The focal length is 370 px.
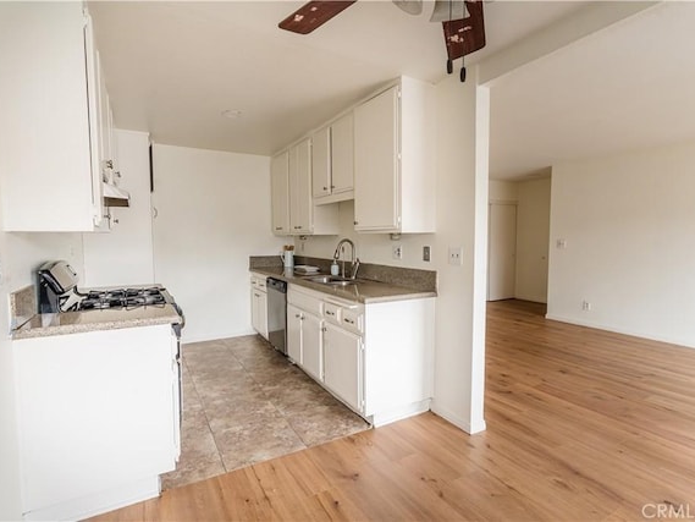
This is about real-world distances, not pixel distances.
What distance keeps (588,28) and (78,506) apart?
127 inches

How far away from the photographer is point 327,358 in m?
2.87

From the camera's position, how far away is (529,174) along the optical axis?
6.39 meters

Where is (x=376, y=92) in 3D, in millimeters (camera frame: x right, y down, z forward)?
(212, -1212, 2679)

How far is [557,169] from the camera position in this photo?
5.62 metres

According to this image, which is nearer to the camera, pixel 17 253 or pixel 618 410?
pixel 17 253

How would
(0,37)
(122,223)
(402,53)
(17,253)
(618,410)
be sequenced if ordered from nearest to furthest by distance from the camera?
(0,37)
(17,253)
(402,53)
(618,410)
(122,223)

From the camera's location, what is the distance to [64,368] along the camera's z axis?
1.63 m

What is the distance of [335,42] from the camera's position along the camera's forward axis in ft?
6.74

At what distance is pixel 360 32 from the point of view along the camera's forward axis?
1960 millimetres

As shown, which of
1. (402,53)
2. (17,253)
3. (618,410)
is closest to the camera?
(17,253)

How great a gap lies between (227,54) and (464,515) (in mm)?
2715

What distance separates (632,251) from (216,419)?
5278 mm

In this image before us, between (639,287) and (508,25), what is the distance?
4402 mm

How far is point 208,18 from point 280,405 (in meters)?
2.50

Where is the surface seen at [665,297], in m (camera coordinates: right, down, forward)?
(3.90, 0.45, 4.52)

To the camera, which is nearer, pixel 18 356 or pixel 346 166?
pixel 18 356

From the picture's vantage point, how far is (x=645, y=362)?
3786 millimetres

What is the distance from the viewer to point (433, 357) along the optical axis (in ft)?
8.90

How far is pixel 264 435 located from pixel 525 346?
127 inches

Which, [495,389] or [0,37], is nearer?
[0,37]

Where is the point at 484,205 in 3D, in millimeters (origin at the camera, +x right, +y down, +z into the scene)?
(873, -350, 2364)

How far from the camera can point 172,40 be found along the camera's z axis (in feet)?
6.67
